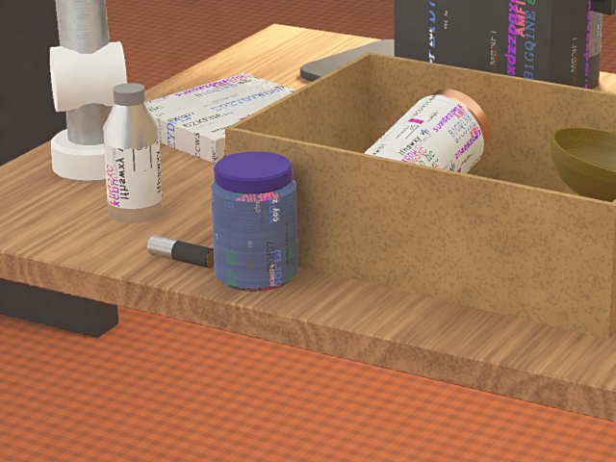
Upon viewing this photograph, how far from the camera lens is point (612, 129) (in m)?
1.797

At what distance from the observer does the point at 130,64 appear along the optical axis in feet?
15.179

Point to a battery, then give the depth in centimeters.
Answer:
(181, 251), 172.8 centimeters

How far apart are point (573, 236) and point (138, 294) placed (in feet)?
1.318

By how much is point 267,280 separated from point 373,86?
335mm

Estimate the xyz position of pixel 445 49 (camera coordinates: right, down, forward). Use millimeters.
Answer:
(143, -189, 1978)

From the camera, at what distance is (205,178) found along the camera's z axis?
1.932 meters

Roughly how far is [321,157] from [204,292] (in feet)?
0.519

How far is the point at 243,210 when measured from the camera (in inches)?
64.61

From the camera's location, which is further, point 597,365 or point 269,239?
point 269,239

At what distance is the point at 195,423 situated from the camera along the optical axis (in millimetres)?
2944

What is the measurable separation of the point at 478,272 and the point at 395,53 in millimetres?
653

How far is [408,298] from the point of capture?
1658mm

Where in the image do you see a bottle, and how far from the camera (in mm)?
[132, 158], 1800 mm

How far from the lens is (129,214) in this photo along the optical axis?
1823 millimetres

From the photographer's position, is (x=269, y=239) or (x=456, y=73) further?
(x=456, y=73)

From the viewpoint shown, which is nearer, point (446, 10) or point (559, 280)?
point (559, 280)

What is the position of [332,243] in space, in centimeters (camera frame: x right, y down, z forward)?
(2.2, 1.2, 169.7)

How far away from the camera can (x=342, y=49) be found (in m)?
2.326
